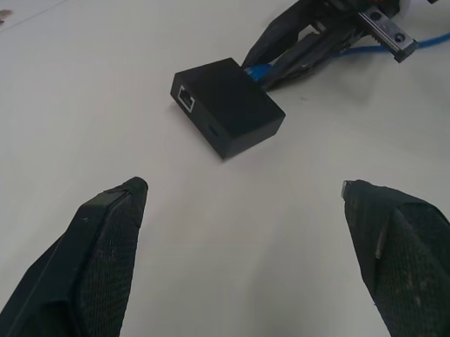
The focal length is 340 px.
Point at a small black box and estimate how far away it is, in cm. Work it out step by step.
Position in the image: (224, 102)
Edge pixels: (197, 67), (259, 142)
Span in pixels = √((259 − 197)² + (142 − 67)²) = 97 px
Real span ≈ 6.0 cm
Distance from the camera = focal length × real span ÷ span in pixels = 340 × 6.0 ÷ 97 = 21.0 cm
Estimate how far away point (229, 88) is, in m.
0.205
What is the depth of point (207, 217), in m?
0.180
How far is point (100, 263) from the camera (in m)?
0.067
